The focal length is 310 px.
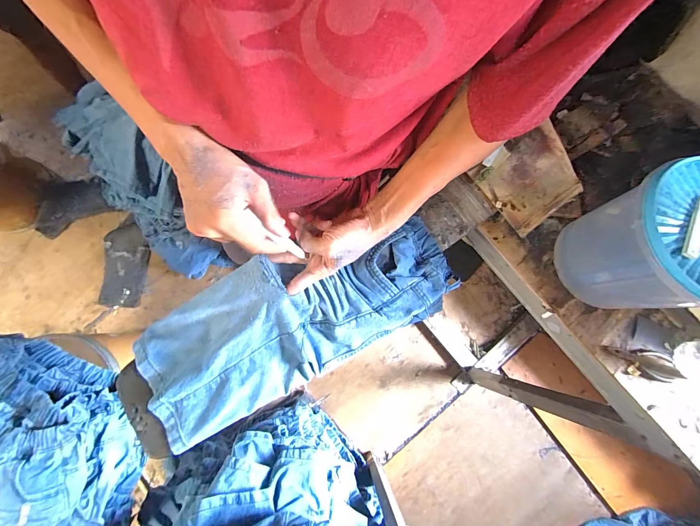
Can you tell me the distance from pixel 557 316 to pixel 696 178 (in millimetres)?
263

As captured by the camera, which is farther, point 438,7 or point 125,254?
point 125,254

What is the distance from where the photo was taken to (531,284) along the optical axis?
1.785 ft

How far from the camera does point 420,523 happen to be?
1.208 meters

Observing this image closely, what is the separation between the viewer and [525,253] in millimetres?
553

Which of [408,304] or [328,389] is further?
[328,389]

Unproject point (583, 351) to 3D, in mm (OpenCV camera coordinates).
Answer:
(413, 156, 546)

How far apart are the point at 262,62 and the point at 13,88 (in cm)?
220.2

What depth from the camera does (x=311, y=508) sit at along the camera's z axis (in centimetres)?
72.8

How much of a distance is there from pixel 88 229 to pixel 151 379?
1.341 metres

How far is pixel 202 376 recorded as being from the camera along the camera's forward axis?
41.4cm

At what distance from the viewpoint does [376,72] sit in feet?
0.700

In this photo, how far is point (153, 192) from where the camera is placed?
96.3 centimetres

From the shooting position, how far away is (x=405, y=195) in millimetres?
380

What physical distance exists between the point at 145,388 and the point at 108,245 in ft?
4.109

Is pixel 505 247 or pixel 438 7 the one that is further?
pixel 505 247

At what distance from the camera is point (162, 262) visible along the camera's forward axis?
138.6 cm

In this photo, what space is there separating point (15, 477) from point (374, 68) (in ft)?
3.002

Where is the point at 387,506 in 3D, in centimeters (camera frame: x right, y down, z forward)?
(10.4, 67.5, 85.7)

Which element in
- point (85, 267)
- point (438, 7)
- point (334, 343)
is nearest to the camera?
point (438, 7)

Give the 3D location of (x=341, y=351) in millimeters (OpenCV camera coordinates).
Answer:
(-12, 130, 450)

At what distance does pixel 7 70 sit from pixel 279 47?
2.279 m

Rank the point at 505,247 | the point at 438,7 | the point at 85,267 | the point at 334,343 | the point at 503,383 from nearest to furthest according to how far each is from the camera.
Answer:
the point at 438,7 < the point at 334,343 < the point at 505,247 < the point at 503,383 < the point at 85,267
